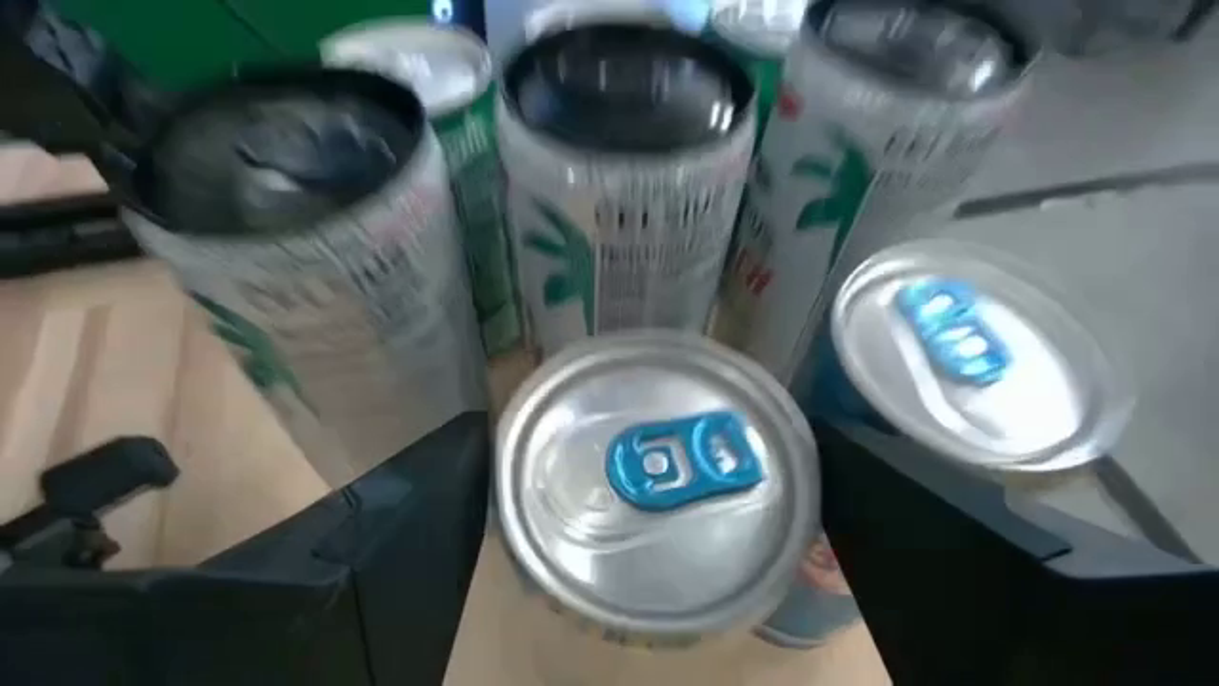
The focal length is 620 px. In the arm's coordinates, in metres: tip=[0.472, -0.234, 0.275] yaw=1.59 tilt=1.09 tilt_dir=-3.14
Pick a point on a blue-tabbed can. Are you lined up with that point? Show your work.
Blue-tabbed can: pixel (656, 475)
Spot straight below the gripper: (666, 450)
Offset right in the image ≈ -0.003 m
Offset up in the image ≈ -0.013 m
Image right, in the arm's axes = (cos(yaw), sin(yaw)) = (cos(1.59), sin(1.59)) = (-0.019, 1.000)
Image up, in the arm's axes = (-sin(yaw), cos(yaw)) = (-1.000, -0.019)
Move = offset right * image right + offset up * image up = -0.003 * (-0.019, 1.000) + (-0.013) * (-1.000, -0.019) = (0.013, -0.003) m
Target = tip + move = (0.472, -0.234) + (0.013, -0.003) = (0.485, -0.237) m
Length of the move = sqrt(0.013^2 + (-0.003)^2) = 0.013 m
Lined up (within 0.02 m)? 0.013 < 0.02, so yes
